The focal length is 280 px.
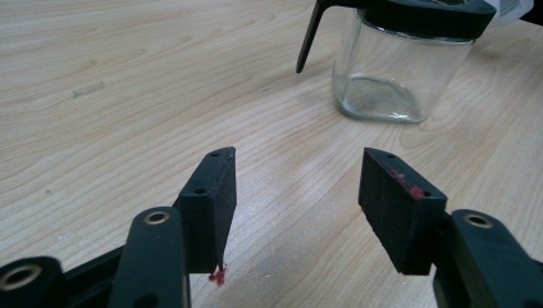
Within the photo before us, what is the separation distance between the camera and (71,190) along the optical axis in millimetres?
143

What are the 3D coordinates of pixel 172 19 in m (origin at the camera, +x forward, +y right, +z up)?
(0.304, -0.109, 0.147)

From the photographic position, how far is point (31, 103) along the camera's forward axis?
186 mm

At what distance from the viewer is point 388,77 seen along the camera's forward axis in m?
0.18

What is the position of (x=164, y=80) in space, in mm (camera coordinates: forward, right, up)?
(221, -86, 59)

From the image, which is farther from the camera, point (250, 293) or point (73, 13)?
point (73, 13)

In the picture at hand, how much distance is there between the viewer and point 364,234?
14.2 centimetres

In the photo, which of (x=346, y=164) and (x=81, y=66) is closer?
(x=346, y=164)

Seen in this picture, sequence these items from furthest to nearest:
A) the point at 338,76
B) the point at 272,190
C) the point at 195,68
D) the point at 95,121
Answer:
the point at 195,68 → the point at 338,76 → the point at 95,121 → the point at 272,190

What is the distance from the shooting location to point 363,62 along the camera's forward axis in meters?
0.18

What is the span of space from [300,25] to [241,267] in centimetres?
29.3

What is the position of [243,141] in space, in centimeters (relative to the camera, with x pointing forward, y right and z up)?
(18.1, -1.8, 0.8)

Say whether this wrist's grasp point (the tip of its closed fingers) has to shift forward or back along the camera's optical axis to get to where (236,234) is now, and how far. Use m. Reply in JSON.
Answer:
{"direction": "forward", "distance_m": 0.022}

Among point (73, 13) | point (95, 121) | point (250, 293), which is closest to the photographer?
point (250, 293)

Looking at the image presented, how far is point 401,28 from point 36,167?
0.22 m

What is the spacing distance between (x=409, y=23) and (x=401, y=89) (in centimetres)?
4.5

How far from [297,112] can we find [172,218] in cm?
15.6

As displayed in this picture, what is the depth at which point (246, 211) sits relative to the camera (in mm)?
145

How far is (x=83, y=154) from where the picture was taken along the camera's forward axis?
0.526 ft

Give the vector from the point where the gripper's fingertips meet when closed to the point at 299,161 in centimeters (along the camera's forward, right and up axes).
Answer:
(6.1, 0.7, 0.3)

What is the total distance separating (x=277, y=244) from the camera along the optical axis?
0.13 m

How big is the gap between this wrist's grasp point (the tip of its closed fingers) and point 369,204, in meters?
0.03

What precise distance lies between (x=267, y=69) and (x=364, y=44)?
0.10m

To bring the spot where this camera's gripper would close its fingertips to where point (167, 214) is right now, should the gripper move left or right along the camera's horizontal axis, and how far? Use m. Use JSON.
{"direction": "left", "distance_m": 0.035}

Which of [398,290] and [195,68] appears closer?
[398,290]

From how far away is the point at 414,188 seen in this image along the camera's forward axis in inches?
2.84

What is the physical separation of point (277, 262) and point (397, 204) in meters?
0.07
